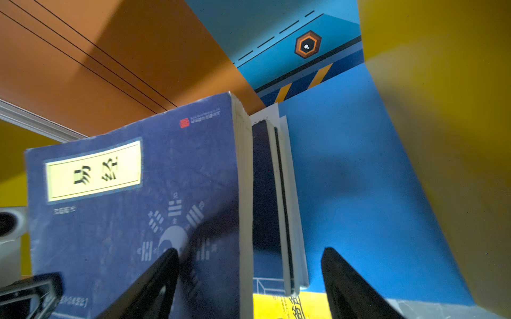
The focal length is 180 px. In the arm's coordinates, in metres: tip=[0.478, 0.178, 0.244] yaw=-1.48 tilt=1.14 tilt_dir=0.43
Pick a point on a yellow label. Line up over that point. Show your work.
Yellow label: at (105, 171)
Going straight down, the gripper lands at: (247, 257)
Offset right in the image ~ -0.092 m
Offset up in the image ~ 0.055 m
Image right, in the arm's axes = (cos(yaw), sin(yaw)) = (cos(-1.48), sin(-1.48)) = (0.091, -0.996)
Image up, in the arm's axes = (-sin(yaw), cos(yaw)) = (0.996, 0.091)
Move = offset right * image right + offset up * image up = -0.092 * (0.091, -0.996) + 0.055 * (0.996, 0.091) = (0.046, 0.097) m
Target = tip + move = (0.478, 0.178) + (0.046, 0.097) = (0.524, 0.275) m
Length of the move = sqrt(0.046**2 + 0.097**2) = 0.107 m
Lined up before moving (within 0.02 m)? 0.107 >= 0.02, so no
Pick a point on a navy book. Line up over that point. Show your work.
Navy book: at (137, 191)
Going straight down, the gripper lands at: (247, 257)
Offset right in the image ~ -0.066 m
Offset up in the image ~ 0.039 m
Image right, in the arm's axes = (cos(yaw), sin(yaw)) = (cos(-1.48), sin(-1.48)) = (0.091, -0.996)
Image up, in the arm's axes = (-sin(yaw), cos(yaw)) = (0.996, 0.091)
Move = offset right * image right + offset up * image up = -0.066 * (0.091, -0.996) + 0.039 * (0.996, 0.091) = (0.033, 0.069) m
Target = tip + move = (0.478, 0.178) + (0.033, 0.069) = (0.511, 0.247) m
Length of the move = sqrt(0.033**2 + 0.069**2) = 0.076 m
Lined up before moving (within 0.02 m)? 0.076 >= 0.02, so no
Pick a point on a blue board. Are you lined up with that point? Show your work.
Blue board: at (368, 215)
Going straight down, the gripper lands at: (247, 257)
Offset right in the image ~ 0.057 m
Offset up in the image ~ 0.030 m
Image right, in the arm's axes = (cos(yaw), sin(yaw)) = (cos(-1.48), sin(-1.48)) = (0.091, -0.996)
Image up, in the arm's axes = (-sin(yaw), cos(yaw)) = (0.996, 0.091)
Move = offset right * image right + offset up * image up = 0.057 * (0.091, -0.996) + 0.030 * (0.996, 0.091) = (0.035, -0.054) m
Target = tip + move = (0.478, 0.178) + (0.035, -0.054) = (0.513, 0.124) m
Length of the move = sqrt(0.035**2 + (-0.054)**2) = 0.064 m
Lined up (within 0.02 m)? 0.064 >= 0.02, so no
